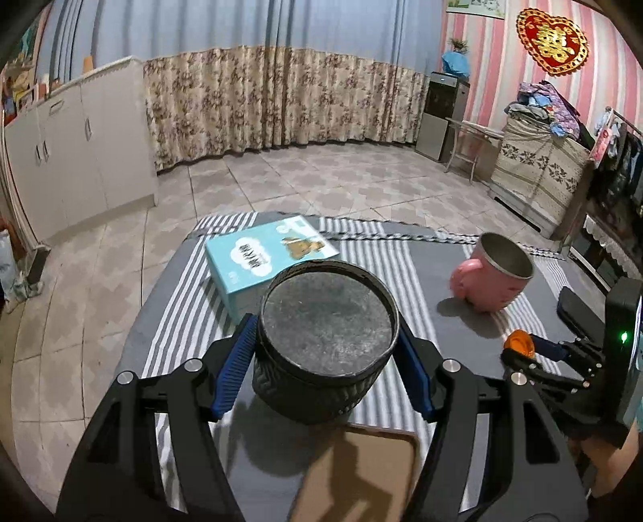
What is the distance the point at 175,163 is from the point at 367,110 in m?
1.895

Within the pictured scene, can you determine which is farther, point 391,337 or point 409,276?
point 409,276

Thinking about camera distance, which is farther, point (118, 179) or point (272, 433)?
point (118, 179)

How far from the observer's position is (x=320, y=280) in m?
0.105

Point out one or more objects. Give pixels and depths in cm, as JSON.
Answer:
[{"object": "round black box", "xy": [328, 341], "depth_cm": 8.4}, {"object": "teal carton", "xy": [267, 257], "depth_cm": 20.8}, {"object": "striped tablecloth", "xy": [193, 289], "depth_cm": 22.3}]

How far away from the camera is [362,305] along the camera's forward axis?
97mm

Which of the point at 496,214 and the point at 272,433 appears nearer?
the point at 272,433

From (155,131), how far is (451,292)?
2.002 meters

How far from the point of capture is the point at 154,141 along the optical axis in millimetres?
1403

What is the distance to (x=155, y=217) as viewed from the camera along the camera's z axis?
1.165m

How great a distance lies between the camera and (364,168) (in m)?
1.878

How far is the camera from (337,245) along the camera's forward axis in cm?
30.3

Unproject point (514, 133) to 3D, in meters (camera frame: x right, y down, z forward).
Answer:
(1.611, -1.015, 1.402)

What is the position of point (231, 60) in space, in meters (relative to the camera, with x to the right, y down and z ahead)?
(-0.680, -1.478, 1.356)

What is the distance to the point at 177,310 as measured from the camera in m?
0.203

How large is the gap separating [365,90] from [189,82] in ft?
5.376

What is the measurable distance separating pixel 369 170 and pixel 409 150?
1.111 meters

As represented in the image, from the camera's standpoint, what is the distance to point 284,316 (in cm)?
9.0
